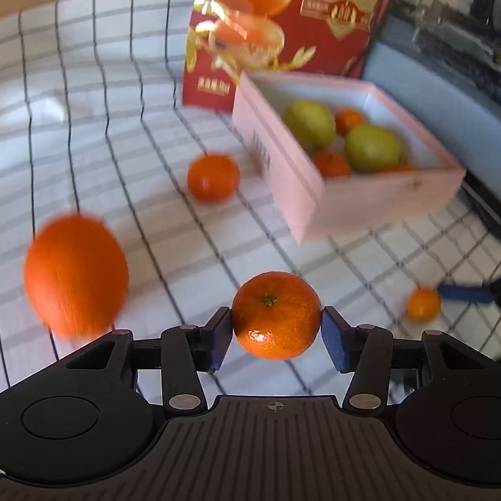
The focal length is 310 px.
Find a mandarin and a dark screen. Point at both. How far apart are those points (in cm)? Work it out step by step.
Mandarin: pixel (276, 315), depth ≈ 12.5 cm
Dark screen: pixel (478, 72), depth ≈ 31.0 cm
Difference across the image ≈ 39.2 cm
Depth difference = 31.0 - 12.5 = 18.5 cm
Distance = sqrt(difference across the image^2 + depth difference^2) = sqrt(39.2^2 + 18.5^2) = 43.3 cm
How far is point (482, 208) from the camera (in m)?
0.34
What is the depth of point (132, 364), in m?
0.08
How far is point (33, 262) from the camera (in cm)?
13.1
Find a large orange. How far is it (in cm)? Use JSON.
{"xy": [75, 274], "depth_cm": 13.5}
